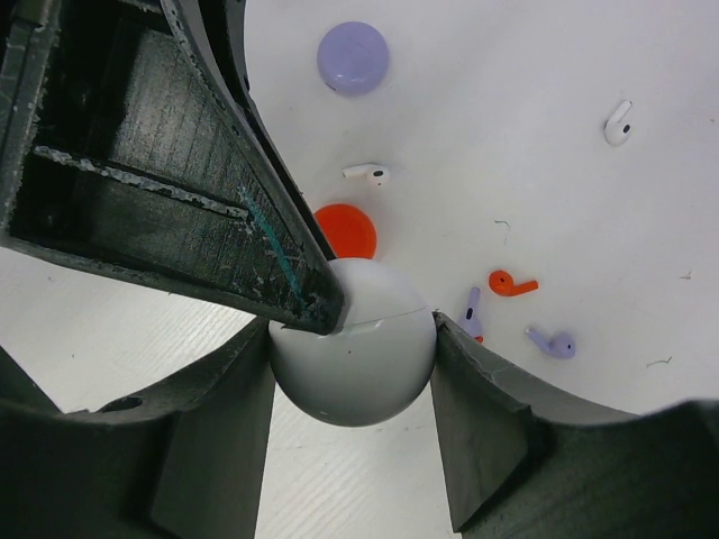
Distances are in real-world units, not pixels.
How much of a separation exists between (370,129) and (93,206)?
229 mm

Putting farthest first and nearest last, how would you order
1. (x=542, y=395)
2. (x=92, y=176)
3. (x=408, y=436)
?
(x=408, y=436) → (x=92, y=176) → (x=542, y=395)

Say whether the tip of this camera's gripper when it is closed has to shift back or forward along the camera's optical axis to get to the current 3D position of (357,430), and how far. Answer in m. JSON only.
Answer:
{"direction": "forward", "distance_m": 0.142}

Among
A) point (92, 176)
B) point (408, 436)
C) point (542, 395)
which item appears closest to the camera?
point (542, 395)

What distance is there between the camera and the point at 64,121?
9.6 cm

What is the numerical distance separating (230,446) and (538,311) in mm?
246

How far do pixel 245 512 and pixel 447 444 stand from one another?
0.055 m

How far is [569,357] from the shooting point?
27.9 centimetres

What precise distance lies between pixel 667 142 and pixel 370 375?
0.958 feet

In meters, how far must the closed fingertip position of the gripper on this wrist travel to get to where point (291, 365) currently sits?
0.034

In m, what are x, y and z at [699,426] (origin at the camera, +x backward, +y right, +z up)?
(-0.037, 0.029, -0.013)

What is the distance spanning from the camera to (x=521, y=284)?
28.8 centimetres

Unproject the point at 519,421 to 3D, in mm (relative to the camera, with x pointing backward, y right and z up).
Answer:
(-67, 25, -23)

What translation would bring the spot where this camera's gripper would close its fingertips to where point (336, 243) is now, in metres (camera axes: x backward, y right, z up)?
(-0.132, -0.013, 0.035)

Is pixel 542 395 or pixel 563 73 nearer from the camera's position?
pixel 542 395

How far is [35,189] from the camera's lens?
0.313 ft

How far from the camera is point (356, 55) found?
0.290 metres

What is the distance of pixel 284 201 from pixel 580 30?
299 millimetres

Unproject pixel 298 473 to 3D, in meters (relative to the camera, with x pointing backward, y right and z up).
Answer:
(-0.292, -0.041, -0.135)

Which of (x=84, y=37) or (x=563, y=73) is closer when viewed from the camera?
(x=84, y=37)

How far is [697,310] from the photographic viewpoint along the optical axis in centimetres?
28.3

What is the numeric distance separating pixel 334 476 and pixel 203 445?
24.0 cm

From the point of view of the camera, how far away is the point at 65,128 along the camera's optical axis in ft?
0.317

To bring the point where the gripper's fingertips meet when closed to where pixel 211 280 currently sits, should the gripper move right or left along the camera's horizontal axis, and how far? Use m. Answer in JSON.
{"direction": "left", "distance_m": 0.035}

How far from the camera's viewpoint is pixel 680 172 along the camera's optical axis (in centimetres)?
29.0

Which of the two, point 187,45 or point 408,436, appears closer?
point 187,45

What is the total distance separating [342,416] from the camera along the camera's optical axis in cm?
12.2
